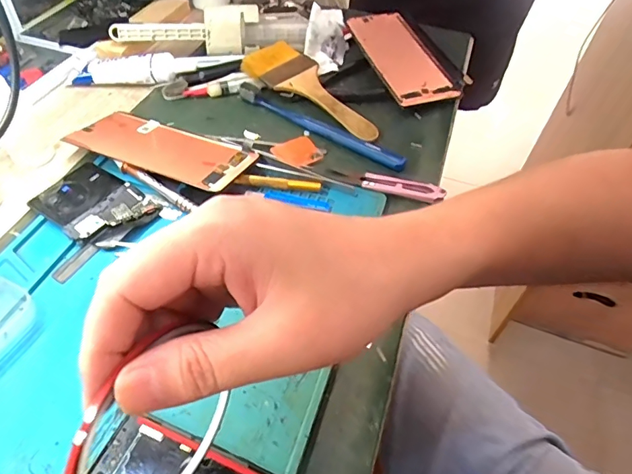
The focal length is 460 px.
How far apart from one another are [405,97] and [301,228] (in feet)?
1.135

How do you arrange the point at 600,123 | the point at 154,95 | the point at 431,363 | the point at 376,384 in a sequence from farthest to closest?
the point at 600,123, the point at 431,363, the point at 154,95, the point at 376,384

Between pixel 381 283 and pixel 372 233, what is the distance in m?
0.021

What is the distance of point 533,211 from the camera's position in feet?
0.752

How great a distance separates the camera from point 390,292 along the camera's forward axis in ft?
0.566

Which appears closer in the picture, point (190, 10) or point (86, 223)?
point (86, 223)

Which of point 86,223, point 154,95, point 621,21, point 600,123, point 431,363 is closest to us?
point 86,223

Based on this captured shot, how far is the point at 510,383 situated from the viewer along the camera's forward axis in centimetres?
122.9

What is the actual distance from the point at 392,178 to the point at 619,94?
2.974 feet

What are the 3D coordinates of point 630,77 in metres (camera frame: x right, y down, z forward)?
(0.651, -0.331, 1.005)

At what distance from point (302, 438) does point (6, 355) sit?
7.37 inches

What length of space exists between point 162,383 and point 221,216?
0.194ft

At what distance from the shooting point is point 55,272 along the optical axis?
318 mm

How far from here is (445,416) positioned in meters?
0.523

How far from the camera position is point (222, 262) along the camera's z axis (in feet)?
0.510

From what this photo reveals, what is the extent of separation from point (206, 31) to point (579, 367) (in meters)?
1.149

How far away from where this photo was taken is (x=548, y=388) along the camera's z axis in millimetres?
1206

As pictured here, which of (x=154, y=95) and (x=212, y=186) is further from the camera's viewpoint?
(x=154, y=95)

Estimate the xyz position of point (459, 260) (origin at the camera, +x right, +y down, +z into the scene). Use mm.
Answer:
(59, 10, 195)

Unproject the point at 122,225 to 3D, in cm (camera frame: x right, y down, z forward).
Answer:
(-14.7, -0.9, 34.4)

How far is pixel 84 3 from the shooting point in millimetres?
586

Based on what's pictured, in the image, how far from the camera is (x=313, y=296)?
15.9cm

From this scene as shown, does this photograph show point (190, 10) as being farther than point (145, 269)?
Yes
